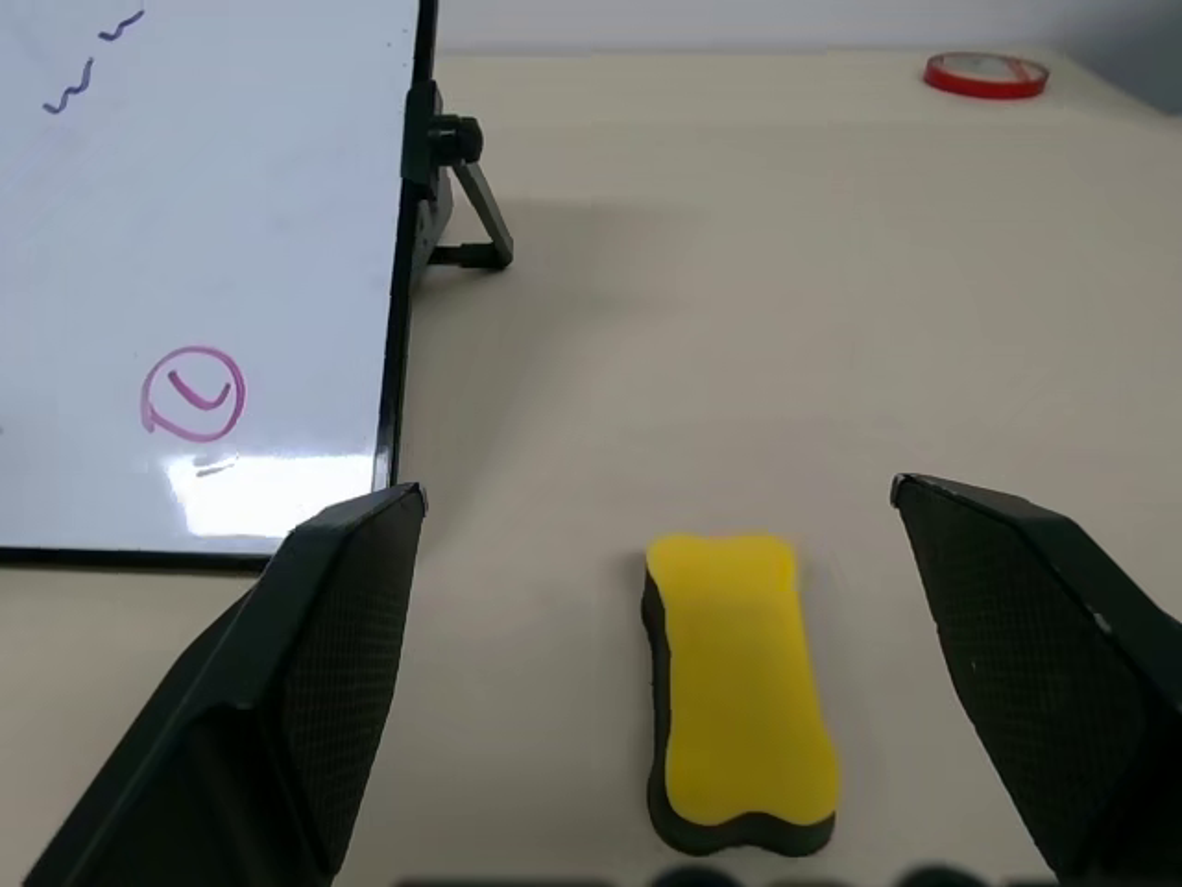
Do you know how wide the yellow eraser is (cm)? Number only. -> 3.6
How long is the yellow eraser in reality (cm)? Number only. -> 7.1
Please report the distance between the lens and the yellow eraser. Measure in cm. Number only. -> 16.0
